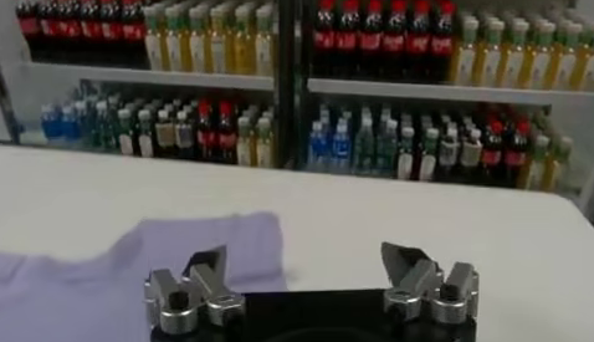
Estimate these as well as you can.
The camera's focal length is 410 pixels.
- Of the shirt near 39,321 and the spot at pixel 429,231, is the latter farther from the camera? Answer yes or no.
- yes
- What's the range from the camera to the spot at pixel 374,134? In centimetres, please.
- Looks like 140 centimetres.
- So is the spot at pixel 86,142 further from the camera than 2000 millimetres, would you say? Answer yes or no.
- no
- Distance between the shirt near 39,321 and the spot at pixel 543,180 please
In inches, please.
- Best guess: 56 inches.
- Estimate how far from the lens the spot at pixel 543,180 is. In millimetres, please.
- Its depth is about 1326 millimetres.
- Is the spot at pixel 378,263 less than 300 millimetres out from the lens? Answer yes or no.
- no
